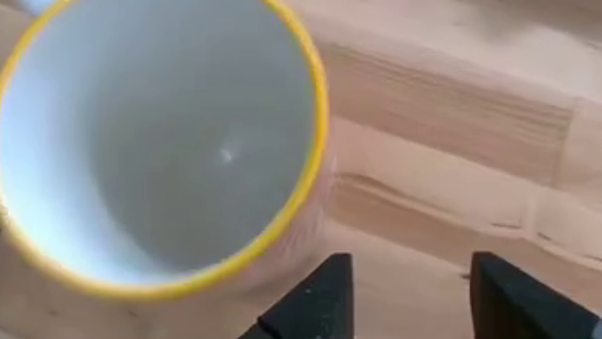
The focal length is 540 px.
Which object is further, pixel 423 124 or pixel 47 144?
pixel 423 124

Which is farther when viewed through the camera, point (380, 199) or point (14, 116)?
point (380, 199)

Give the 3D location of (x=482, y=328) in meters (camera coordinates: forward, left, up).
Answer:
(0.092, -0.032, -0.028)

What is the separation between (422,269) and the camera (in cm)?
21.8

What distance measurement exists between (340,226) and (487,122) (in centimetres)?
7.8

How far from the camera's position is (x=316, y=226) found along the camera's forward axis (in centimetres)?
22.9

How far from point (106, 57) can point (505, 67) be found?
6.48 inches

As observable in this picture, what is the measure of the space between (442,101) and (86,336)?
0.18m

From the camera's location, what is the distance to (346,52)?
249 mm

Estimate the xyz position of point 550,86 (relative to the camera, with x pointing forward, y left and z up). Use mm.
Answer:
(230, -111, 37)

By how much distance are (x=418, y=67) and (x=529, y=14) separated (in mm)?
58

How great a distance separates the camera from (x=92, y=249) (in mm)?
147

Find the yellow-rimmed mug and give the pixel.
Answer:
(156, 132)

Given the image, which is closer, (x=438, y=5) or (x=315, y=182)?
(x=315, y=182)

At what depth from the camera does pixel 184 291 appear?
12.6cm

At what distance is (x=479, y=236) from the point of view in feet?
0.71

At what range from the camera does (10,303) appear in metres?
0.24

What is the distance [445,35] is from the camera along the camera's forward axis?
24.4 centimetres
